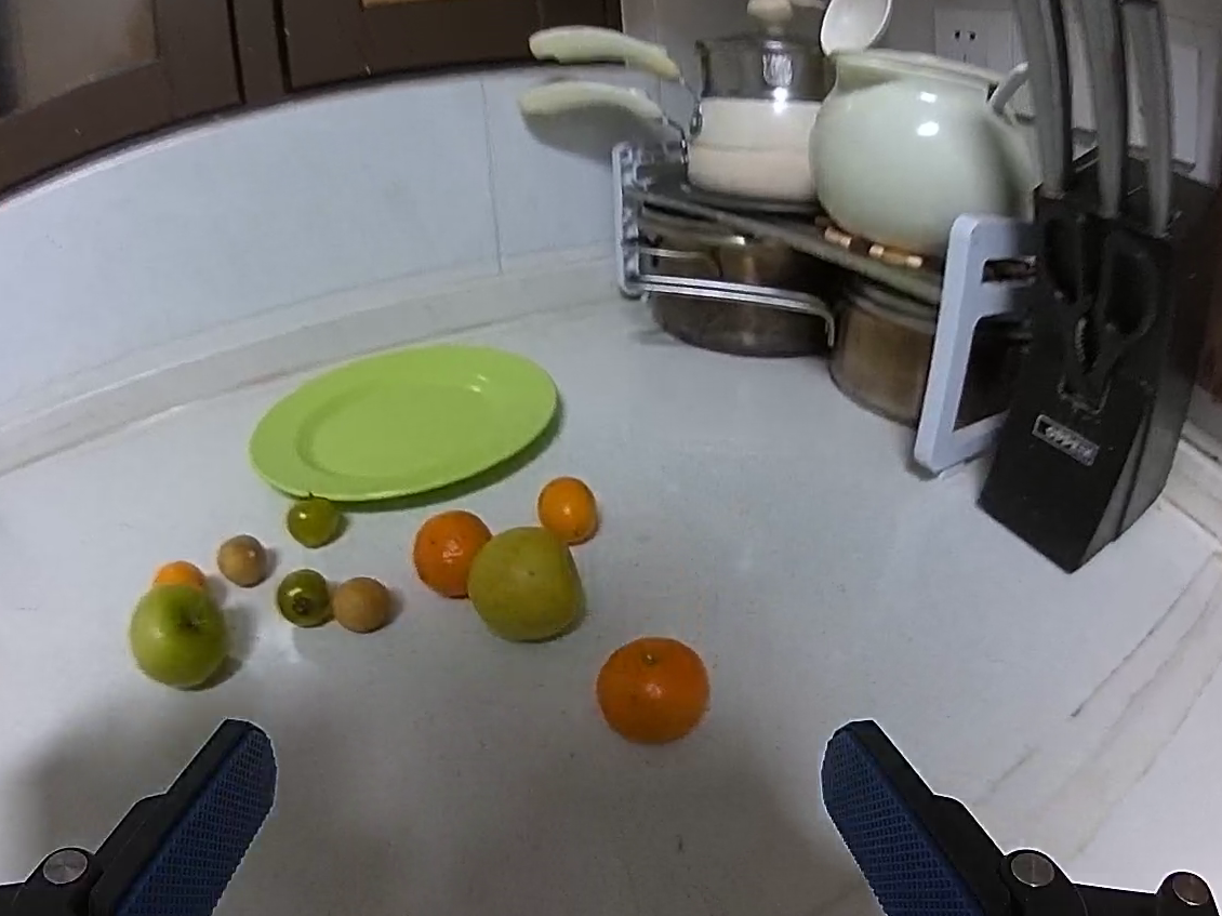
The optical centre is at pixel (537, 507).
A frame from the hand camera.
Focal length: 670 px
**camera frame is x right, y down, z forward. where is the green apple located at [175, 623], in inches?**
(-6.7, 1.8, 10.5)

